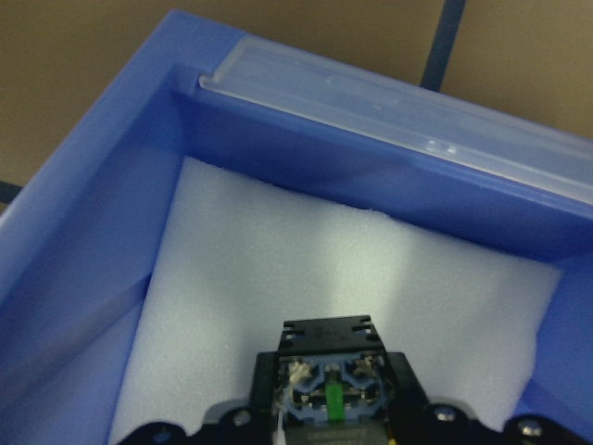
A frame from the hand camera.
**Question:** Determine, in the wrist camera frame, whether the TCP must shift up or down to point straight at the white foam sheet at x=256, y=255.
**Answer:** Up.

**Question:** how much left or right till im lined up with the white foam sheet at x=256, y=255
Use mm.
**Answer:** 30 millimetres to the left.

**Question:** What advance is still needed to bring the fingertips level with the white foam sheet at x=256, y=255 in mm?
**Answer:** 32 millimetres.

